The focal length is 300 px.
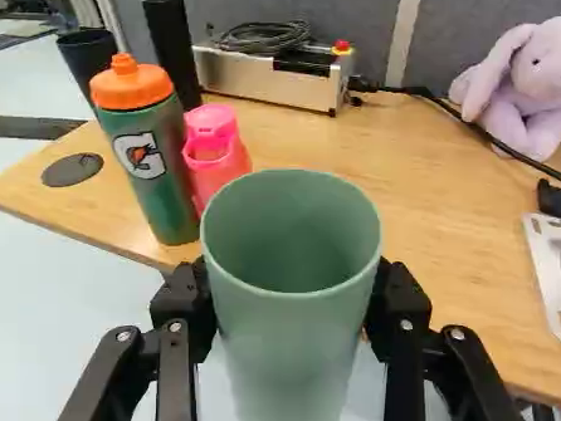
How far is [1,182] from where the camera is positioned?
42.6cm

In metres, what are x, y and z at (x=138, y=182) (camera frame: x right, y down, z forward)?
(-0.139, -0.028, 0.301)

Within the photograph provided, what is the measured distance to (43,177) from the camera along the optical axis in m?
0.43

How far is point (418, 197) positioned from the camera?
41.7 cm

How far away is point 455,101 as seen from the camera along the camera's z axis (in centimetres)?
62.2

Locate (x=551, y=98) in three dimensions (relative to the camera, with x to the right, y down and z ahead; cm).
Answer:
(40.7, -16.8, 41.7)

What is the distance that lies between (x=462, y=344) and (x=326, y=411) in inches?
2.91

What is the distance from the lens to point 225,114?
273 millimetres

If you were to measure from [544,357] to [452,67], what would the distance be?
606 millimetres

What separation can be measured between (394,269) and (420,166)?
0.38 metres

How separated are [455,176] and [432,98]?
0.26m

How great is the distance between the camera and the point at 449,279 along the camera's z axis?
0.32 m

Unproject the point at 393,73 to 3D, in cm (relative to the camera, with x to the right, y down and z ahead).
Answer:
(27.0, -32.8, 68.7)

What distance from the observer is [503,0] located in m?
0.53

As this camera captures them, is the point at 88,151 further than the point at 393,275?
Yes

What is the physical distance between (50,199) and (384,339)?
454 millimetres

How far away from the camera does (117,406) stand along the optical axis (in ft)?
0.36

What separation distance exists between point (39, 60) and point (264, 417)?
3769mm

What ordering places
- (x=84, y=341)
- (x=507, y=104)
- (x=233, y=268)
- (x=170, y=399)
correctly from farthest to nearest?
(x=84, y=341), (x=507, y=104), (x=233, y=268), (x=170, y=399)

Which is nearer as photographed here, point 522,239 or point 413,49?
point 522,239

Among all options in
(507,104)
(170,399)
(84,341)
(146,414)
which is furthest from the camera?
(84,341)

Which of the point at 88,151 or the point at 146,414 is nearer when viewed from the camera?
the point at 88,151

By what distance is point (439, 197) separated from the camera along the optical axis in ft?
1.36
